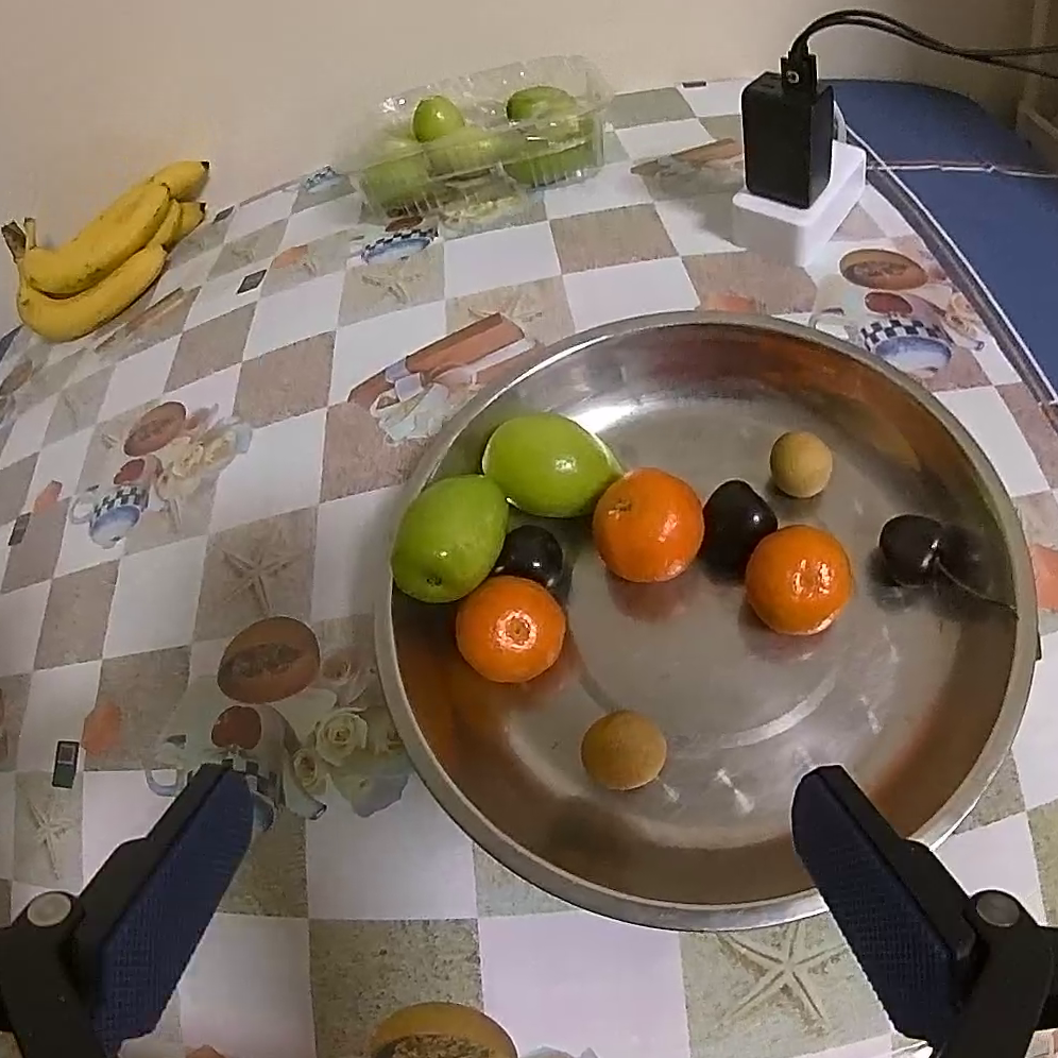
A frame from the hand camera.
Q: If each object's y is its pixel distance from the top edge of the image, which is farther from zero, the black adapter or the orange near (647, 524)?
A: The orange.
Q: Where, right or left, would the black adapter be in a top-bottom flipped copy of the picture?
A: Right.
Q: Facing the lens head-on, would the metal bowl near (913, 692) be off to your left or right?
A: Left.
